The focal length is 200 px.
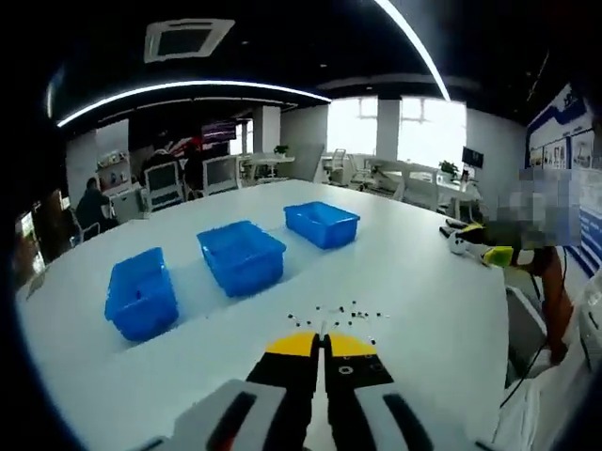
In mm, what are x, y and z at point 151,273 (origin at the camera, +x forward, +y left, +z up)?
(300, 334, -60)

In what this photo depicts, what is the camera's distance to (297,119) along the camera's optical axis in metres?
5.22

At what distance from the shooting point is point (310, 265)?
377 mm

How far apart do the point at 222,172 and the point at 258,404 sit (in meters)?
2.36

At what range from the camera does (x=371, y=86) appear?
3.42m

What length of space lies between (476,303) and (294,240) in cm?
41.9

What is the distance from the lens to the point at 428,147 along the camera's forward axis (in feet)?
11.79

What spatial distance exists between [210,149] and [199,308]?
219.0cm

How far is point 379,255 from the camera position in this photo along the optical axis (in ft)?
1.37

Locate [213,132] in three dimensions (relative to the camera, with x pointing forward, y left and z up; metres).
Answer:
(2.499, 1.624, 1.801)

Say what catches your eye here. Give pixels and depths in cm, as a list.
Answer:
- white table (423,282): 32.8 cm

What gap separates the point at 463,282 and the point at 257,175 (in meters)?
4.58

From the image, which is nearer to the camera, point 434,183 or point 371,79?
point 434,183

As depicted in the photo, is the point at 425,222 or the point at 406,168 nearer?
the point at 425,222

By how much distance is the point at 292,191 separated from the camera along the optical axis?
3.155 feet

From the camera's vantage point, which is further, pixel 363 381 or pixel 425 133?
pixel 425 133

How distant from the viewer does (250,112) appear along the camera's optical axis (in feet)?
16.57

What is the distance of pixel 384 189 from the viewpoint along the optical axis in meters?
4.45
